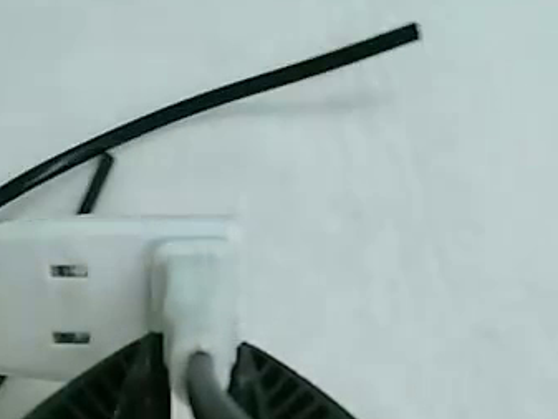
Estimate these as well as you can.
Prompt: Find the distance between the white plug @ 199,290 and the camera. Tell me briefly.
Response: Roughly 5.2 inches.

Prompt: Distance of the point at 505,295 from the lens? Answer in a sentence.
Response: Its depth is about 7.9 inches.

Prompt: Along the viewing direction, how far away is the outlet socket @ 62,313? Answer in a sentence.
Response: The outlet socket @ 62,313 sits about 5.8 inches away.

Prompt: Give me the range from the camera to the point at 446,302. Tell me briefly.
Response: 7.9 inches, roughly.

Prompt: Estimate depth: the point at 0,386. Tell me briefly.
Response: Looks like 7.9 inches.

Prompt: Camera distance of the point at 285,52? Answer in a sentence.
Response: The camera is 8.9 inches from the point at 285,52.

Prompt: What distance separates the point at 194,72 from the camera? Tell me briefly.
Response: Roughly 8.9 inches from the viewpoint.

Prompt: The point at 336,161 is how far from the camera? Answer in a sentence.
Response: It's roughly 8.5 inches from the lens.

